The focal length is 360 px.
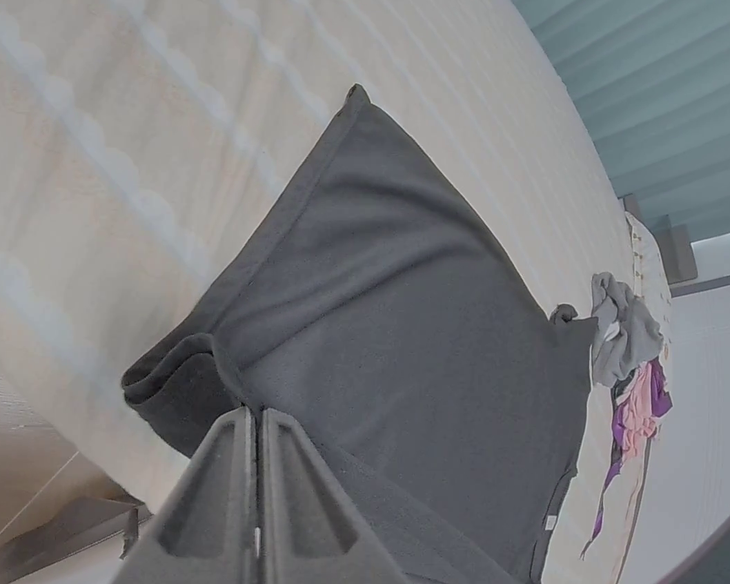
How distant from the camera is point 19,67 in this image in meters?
0.101

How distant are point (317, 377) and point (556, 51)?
173.1cm

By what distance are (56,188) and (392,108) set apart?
11.33 inches

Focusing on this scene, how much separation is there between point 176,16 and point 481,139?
386 millimetres

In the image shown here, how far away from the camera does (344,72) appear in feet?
0.908

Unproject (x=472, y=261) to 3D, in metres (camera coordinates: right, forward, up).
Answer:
(0.104, 0.349, 0.027)

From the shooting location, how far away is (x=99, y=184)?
13.6 centimetres

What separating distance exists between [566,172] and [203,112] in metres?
0.796

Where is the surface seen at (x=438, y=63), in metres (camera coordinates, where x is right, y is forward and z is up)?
(0.108, 0.406, 0.279)

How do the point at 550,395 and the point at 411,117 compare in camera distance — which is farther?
the point at 550,395

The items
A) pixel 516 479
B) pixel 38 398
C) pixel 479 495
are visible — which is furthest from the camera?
pixel 516 479

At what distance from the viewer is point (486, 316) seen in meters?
0.358

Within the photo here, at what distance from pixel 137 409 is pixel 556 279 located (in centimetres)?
57.4

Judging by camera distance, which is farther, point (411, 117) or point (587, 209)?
point (587, 209)

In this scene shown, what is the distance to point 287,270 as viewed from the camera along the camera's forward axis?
0.676 ft

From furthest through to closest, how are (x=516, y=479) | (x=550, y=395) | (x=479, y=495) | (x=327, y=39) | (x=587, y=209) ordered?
(x=587, y=209), (x=550, y=395), (x=516, y=479), (x=479, y=495), (x=327, y=39)

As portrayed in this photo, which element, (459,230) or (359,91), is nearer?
(359,91)

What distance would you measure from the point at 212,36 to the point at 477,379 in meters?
0.348

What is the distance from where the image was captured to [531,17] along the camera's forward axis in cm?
122.4

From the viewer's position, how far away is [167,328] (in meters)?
0.158

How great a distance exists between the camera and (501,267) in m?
0.388

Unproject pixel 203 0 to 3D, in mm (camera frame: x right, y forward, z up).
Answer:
(-103, 183, 207)

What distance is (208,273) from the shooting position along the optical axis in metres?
0.176
